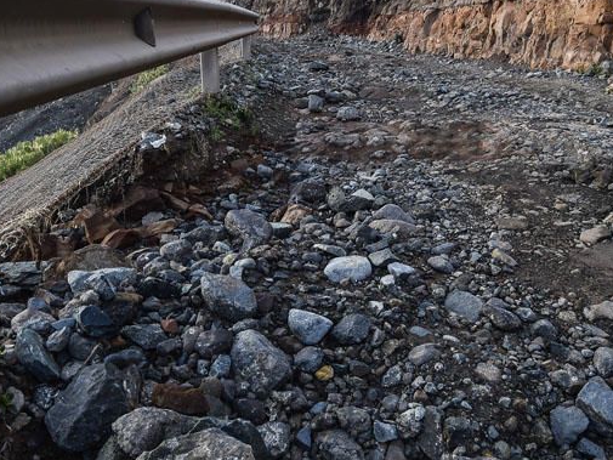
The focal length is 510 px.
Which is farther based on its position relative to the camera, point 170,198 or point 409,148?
point 409,148

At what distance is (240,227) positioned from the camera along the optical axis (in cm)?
275

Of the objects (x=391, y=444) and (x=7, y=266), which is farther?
(x=7, y=266)

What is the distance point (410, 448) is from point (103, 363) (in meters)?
0.99

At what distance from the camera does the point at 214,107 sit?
4.32m

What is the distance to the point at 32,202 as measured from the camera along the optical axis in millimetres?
3196

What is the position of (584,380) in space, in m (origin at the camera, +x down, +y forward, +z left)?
(0.52, 1.81, -0.97)

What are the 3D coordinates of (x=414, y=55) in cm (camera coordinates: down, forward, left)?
(-437, 1230, -269)

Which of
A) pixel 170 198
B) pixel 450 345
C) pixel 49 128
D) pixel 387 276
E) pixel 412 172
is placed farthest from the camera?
pixel 49 128

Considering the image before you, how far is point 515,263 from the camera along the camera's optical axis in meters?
2.52

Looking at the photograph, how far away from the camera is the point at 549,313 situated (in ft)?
7.15

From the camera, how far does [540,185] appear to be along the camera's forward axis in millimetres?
3455

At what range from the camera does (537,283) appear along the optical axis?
2385mm

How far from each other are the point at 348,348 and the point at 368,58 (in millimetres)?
9185

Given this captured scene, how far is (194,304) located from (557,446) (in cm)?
134

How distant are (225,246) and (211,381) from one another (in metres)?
0.93

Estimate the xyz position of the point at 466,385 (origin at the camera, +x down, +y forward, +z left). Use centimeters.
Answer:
(52, 177, -54)

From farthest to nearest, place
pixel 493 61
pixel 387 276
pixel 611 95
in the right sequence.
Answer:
pixel 493 61 > pixel 611 95 > pixel 387 276

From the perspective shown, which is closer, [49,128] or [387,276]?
[387,276]

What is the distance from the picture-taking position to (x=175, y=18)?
313 centimetres

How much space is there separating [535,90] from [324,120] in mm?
3453

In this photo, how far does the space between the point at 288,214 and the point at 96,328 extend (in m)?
1.39

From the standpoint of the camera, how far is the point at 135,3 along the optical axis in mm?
2369
